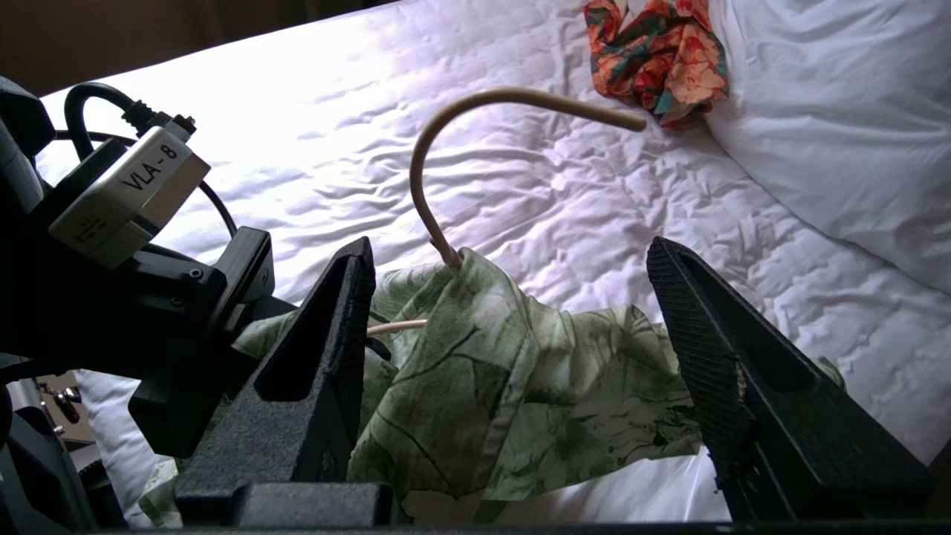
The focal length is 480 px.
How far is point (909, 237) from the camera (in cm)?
74.2
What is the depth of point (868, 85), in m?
0.714
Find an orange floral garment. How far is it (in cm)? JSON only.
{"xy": [658, 64], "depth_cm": 85.4}
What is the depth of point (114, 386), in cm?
55.0
